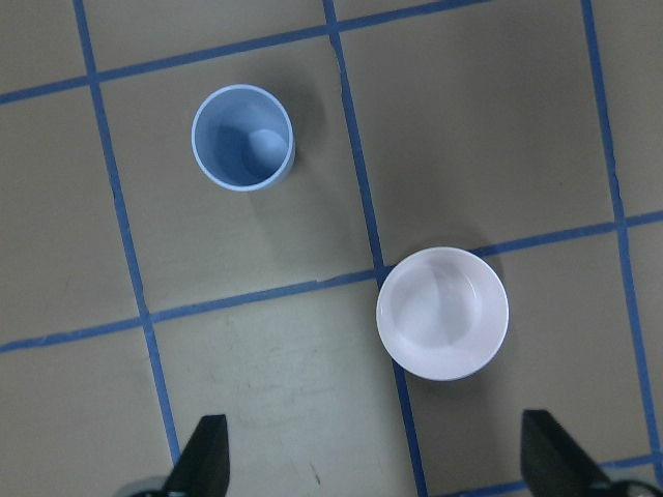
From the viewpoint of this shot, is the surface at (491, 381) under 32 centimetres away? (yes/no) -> no
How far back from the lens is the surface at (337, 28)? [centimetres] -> 46.5
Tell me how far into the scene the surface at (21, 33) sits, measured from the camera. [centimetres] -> 46.8
